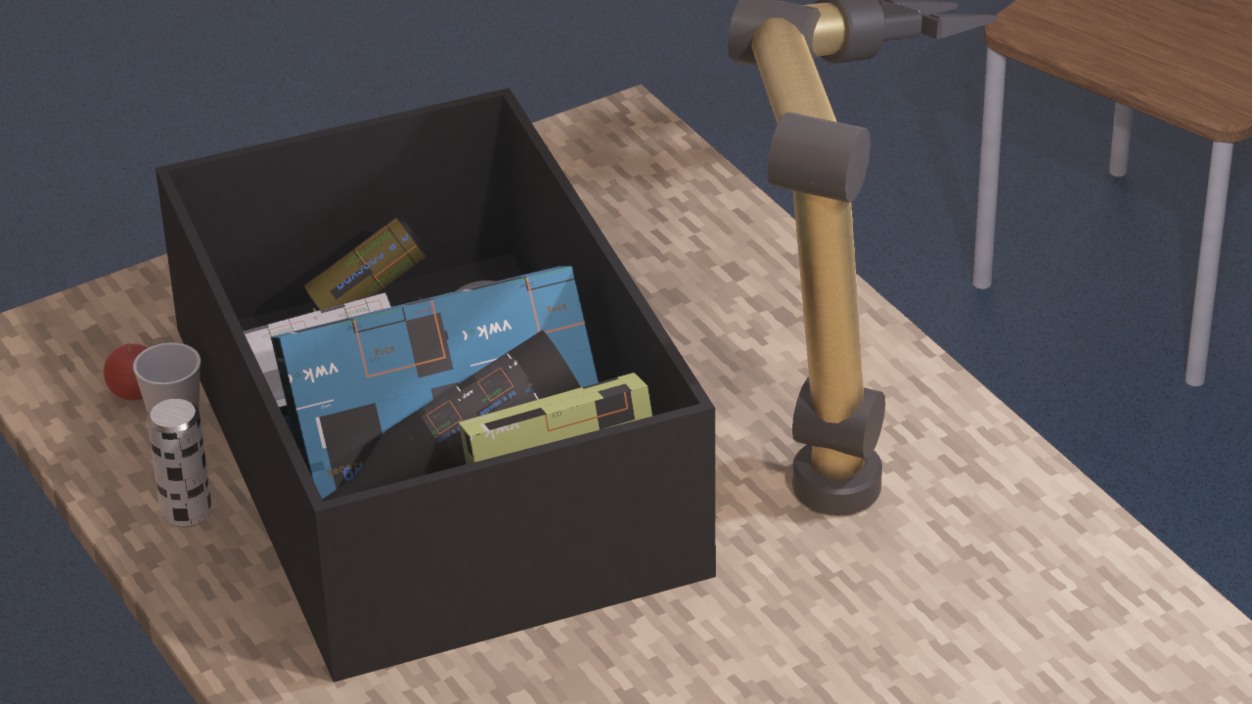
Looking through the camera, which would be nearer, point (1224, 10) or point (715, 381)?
point (715, 381)

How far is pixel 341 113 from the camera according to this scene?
17.098 ft

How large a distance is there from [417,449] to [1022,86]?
2363mm

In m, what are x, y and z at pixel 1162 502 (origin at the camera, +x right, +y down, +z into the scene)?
(0.754, 0.211, 4.406)

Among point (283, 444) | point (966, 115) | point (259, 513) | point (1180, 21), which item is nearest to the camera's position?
point (283, 444)

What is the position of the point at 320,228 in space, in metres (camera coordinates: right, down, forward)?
(-0.337, -0.136, 3.456)

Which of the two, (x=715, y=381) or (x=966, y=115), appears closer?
(x=715, y=381)

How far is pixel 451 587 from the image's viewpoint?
3.022 meters

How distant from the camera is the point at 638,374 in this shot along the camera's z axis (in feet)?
10.488

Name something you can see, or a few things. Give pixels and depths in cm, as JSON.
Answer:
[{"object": "bottle", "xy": [469, 399], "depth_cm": 311.6}]

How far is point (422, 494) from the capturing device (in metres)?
2.938

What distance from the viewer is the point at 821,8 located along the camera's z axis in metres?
3.209

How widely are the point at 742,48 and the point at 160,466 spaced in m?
0.726

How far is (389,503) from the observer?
2.930 metres

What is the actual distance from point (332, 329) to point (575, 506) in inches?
13.13

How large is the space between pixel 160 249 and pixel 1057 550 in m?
2.137

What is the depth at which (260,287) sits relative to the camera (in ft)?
11.399

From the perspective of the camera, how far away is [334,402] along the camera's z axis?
124.53 inches
